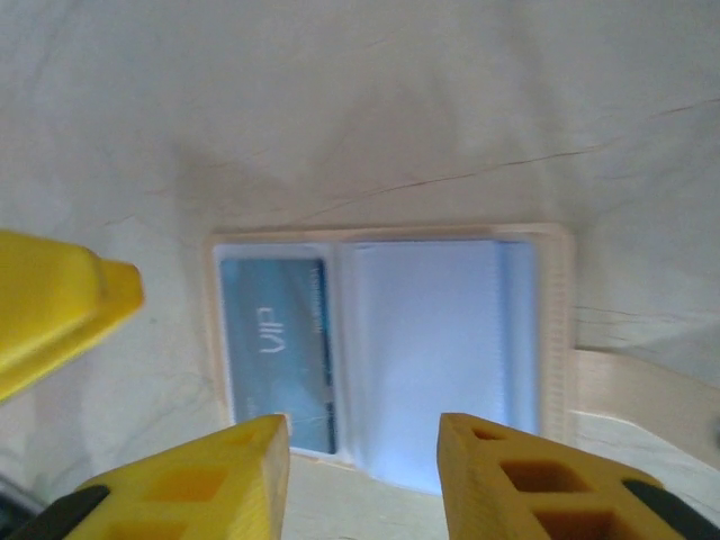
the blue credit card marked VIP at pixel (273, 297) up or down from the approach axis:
down
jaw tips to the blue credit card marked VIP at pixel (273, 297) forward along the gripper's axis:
10.2 cm
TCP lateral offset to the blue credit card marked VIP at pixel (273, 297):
3.8 cm to the left
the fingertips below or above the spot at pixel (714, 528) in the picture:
above
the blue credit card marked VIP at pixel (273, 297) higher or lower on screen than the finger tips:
higher
